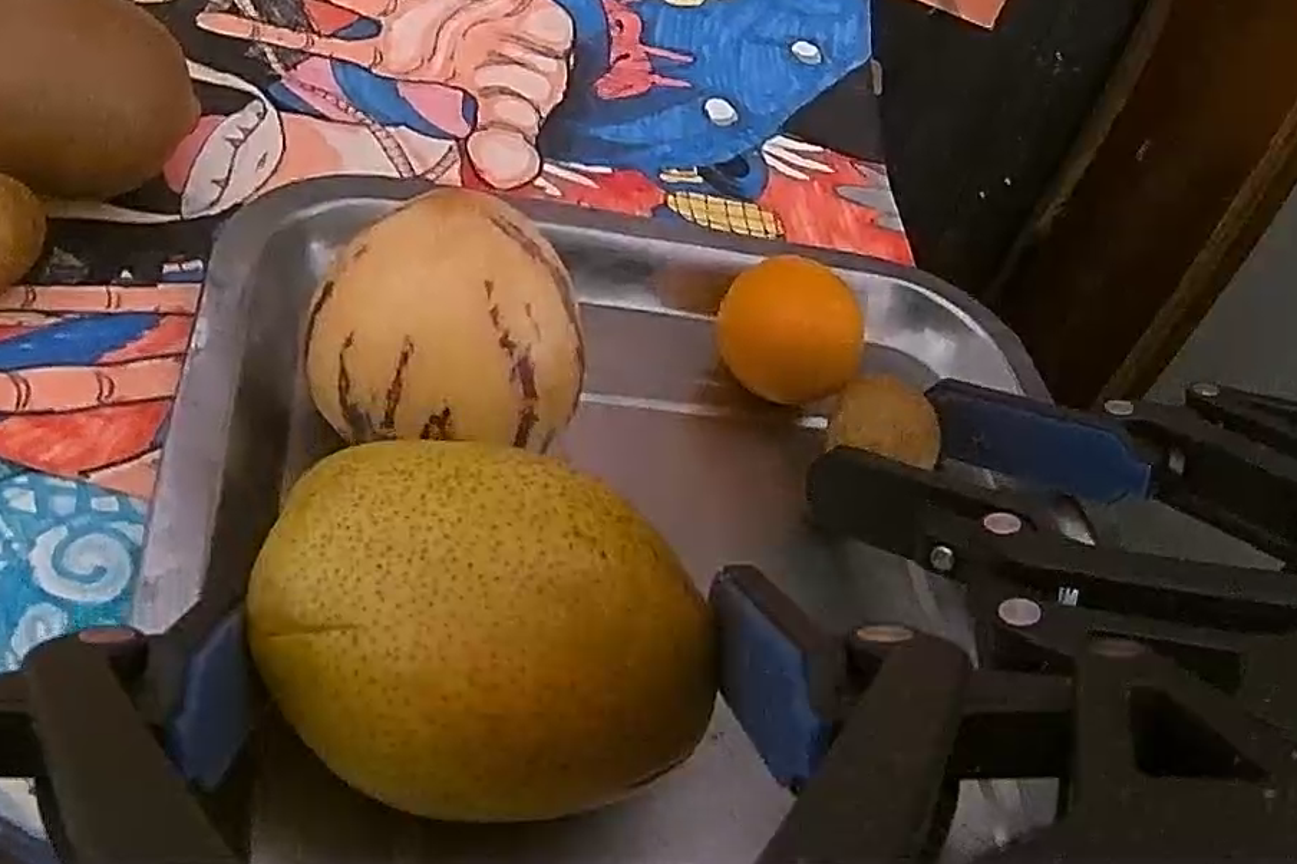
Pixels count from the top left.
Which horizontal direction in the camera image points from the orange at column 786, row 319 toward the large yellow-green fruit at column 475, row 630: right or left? left
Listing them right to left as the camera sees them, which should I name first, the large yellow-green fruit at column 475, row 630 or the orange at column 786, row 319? the orange
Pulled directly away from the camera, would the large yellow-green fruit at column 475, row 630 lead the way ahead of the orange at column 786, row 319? no
